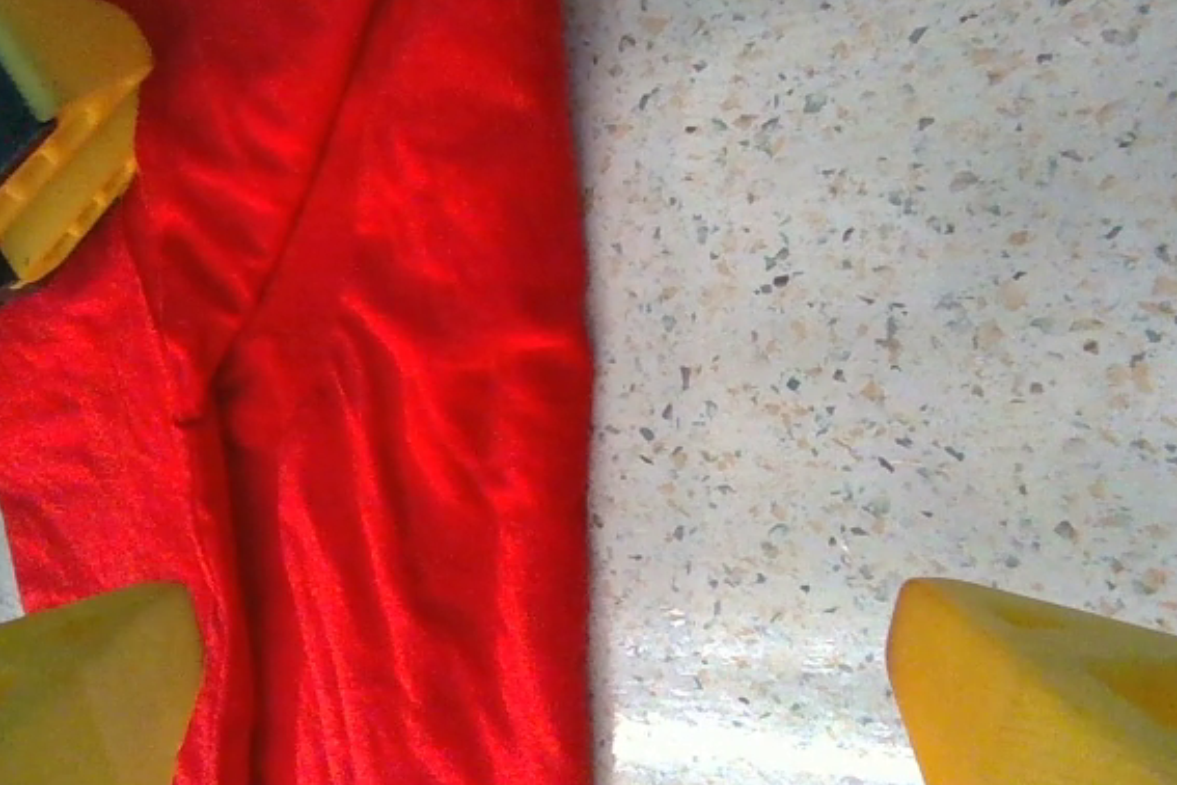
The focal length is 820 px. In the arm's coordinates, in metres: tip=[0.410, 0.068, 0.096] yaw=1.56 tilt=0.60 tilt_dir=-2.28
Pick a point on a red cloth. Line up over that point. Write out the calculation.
Red cloth: pixel (293, 395)
Going straight down, the gripper lands at: (730, 457)
Gap right in the picture: about -0.106 m
Gap up in the picture: about 0.008 m
Picture right, in the arm's axes = (cos(yaw), sin(yaw)) = (cos(1.56), sin(1.56)) = (0.011, 1.000)
Picture up, in the arm's axes = (-sin(yaw), cos(yaw)) = (-1.000, 0.011)
Move = gap right * picture right + gap up * picture up = -0.106 * (0.011, 1.000) + 0.008 * (-1.000, 0.011) = (-0.009, -0.106) m
New position = tip + move = (0.410, 0.068) + (-0.009, -0.106) = (0.401, -0.038) m
Length of the move = sqrt((-0.009)^2 + (-0.106)^2) = 0.106 m
Lined up before moving (within 0.02 m)? 0.106 >= 0.02, so no
